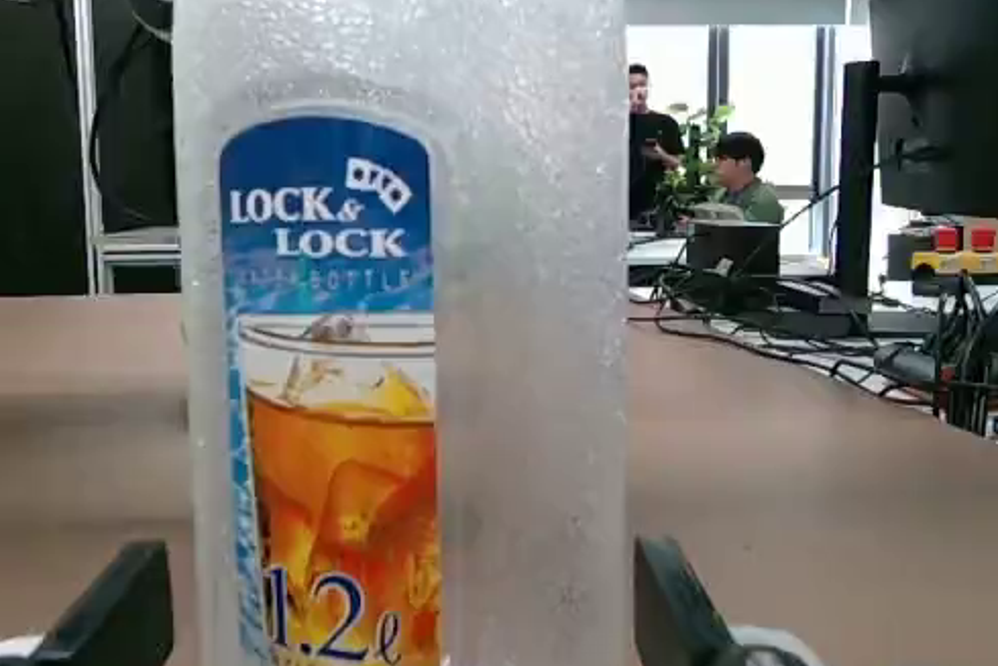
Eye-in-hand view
(1) Self-check: in my camera frame, up or down to aim at the bottle at (402,33)?
Solution: The gripper should go up.
(2) Need depth of the bottle at (402,33) from the camera.
Solution: Looks like 121 millimetres.
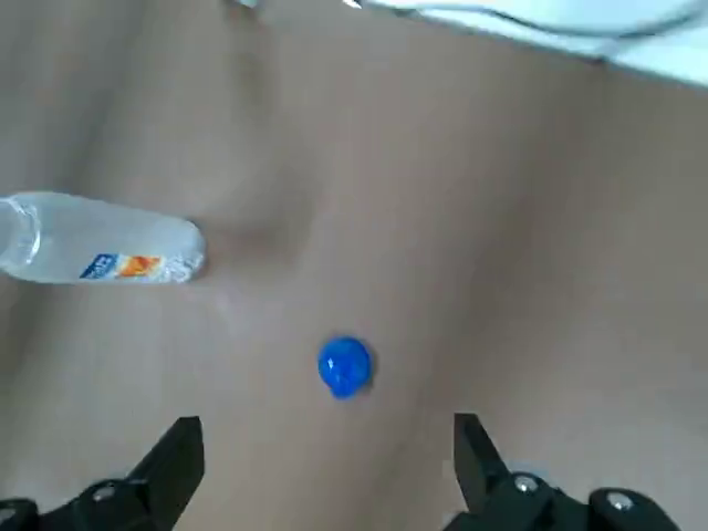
(3) Self-check: in my camera frame, up or down to aim at the bottle at (60,238)?
Solution: The gripper should go up.
(4) Need depth of the bottle at (60,238) from the camera.
Solution: Looks like 387 millimetres.
